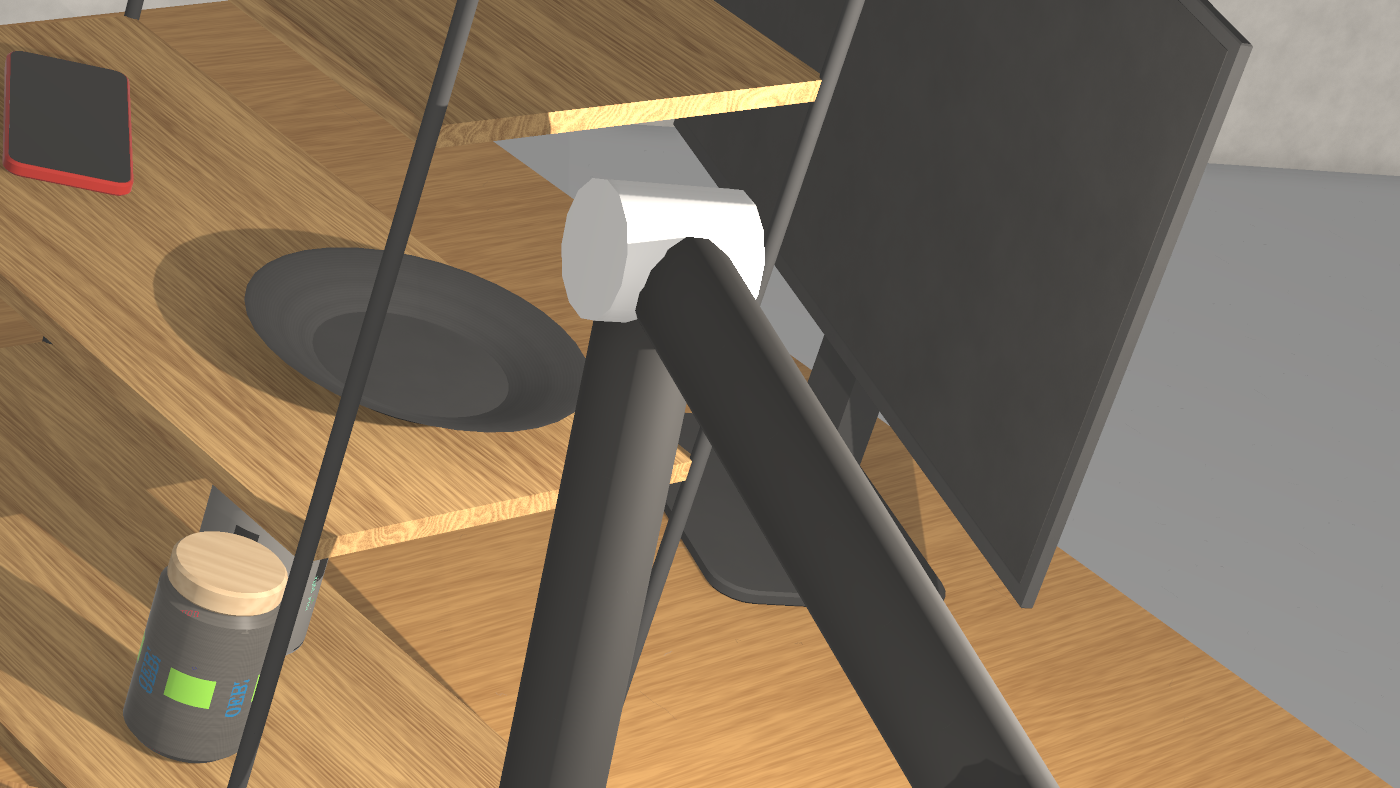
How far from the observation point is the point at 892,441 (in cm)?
277.2

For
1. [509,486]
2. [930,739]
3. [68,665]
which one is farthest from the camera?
[68,665]

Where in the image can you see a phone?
(67, 123)

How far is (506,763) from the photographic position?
1.908 m

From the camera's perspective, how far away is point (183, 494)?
2.404 meters

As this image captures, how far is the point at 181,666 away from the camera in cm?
212.7

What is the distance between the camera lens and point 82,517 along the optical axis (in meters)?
2.347

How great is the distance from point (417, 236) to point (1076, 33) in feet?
2.180

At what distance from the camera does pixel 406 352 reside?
2135mm

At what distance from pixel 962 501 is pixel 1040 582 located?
9.5 centimetres

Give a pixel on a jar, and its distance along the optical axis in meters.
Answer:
(204, 646), 2.119 meters

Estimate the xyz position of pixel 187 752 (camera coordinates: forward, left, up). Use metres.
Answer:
(2.150, 0.275, -0.192)

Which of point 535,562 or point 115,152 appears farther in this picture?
point 535,562

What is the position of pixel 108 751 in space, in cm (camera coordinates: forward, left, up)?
(214.8, 31.7, -19.1)

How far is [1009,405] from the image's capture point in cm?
236.2

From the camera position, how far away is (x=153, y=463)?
7.958 ft

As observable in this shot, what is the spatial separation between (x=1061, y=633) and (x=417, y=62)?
2.799ft

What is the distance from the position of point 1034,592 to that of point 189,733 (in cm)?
50.8

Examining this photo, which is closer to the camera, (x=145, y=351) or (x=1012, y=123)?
(x=145, y=351)
